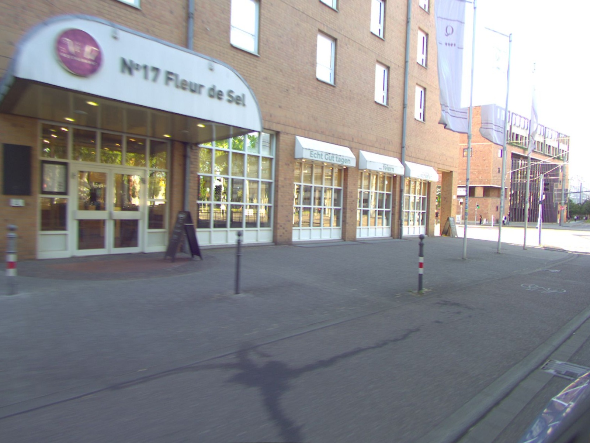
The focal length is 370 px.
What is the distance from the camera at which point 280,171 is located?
12.5 metres

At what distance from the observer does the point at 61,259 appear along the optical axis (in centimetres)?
783

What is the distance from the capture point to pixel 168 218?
9827mm

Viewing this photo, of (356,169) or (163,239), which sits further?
(356,169)

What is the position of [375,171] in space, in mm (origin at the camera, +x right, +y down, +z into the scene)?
(3639, -2171, 16872)

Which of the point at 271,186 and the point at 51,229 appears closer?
the point at 51,229

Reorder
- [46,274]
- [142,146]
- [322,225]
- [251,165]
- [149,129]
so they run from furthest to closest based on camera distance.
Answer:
[322,225]
[251,165]
[142,146]
[149,129]
[46,274]

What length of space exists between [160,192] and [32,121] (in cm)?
390

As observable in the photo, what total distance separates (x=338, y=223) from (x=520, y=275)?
23.7 ft

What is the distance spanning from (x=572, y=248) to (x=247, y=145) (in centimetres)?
1620

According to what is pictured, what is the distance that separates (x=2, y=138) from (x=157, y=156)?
4.39 metres

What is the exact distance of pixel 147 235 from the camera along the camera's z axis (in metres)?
9.50

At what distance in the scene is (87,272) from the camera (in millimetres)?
6568

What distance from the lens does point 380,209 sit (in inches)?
728

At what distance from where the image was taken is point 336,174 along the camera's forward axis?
1515 cm

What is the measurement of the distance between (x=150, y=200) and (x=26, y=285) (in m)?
4.35

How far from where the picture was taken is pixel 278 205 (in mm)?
12441

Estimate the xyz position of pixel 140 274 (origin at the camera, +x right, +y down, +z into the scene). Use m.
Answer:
(-2.89, 0.95, 6.66)

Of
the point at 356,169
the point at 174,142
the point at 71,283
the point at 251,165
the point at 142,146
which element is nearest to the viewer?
the point at 71,283

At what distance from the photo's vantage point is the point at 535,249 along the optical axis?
52.9ft

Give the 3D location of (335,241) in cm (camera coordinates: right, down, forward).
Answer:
(154, 74, 1445)

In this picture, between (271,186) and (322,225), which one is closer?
(271,186)

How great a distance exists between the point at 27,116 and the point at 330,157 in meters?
9.45
